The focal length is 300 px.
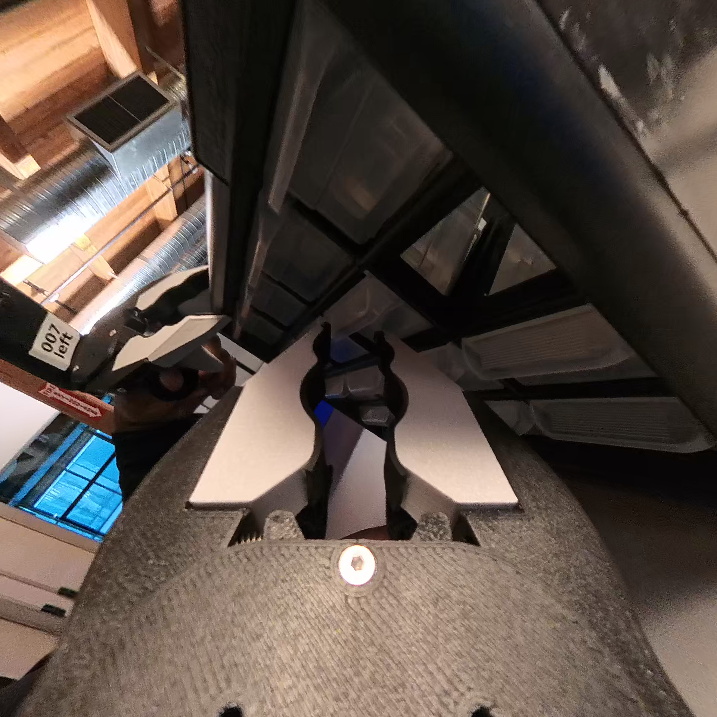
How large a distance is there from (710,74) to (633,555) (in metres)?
0.164

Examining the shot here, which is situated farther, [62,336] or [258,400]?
[62,336]

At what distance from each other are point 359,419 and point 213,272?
194 mm

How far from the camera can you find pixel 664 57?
0.213ft

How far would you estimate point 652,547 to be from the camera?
12.2 cm

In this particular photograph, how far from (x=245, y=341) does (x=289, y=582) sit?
237 mm

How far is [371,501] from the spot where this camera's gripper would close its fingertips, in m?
0.209

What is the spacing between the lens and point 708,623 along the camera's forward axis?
10.1cm

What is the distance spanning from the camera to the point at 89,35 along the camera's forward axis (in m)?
2.349

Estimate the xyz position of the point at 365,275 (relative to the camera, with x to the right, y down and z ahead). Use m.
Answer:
(0.003, -0.032, 0.117)

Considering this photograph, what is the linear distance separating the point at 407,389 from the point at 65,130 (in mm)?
4128

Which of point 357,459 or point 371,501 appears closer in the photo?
point 371,501

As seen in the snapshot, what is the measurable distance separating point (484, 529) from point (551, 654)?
0.019 metres

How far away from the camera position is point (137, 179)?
245.7 centimetres

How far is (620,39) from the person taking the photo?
0.055 metres

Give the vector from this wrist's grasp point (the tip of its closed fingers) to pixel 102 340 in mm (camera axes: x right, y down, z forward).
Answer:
(-207, 0, 93)

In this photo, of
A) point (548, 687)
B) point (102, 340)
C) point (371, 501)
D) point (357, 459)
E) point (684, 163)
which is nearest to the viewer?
point (548, 687)

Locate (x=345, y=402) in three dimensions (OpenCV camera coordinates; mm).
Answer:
(-12, 43, 290)

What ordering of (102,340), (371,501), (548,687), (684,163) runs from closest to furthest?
1. (548,687)
2. (684,163)
3. (102,340)
4. (371,501)

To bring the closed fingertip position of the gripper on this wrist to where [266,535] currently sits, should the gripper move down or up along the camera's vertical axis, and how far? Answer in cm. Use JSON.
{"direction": "down", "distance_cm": 4.9}

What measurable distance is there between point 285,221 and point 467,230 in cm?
8.0

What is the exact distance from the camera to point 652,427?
99mm

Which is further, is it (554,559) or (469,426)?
(469,426)

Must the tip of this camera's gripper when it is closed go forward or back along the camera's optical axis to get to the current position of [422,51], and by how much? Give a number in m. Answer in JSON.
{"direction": "back", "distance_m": 0.108}

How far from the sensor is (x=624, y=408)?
4.09 inches

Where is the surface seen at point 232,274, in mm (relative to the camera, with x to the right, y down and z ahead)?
(-64, -43, 153)

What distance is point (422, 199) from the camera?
0.257 feet
